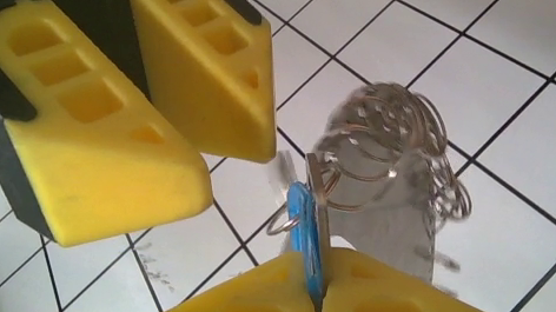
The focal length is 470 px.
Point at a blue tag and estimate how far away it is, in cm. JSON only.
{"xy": [304, 236], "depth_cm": 7.8}
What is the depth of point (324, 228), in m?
0.076
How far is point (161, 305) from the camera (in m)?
0.442
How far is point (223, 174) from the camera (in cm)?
49.9
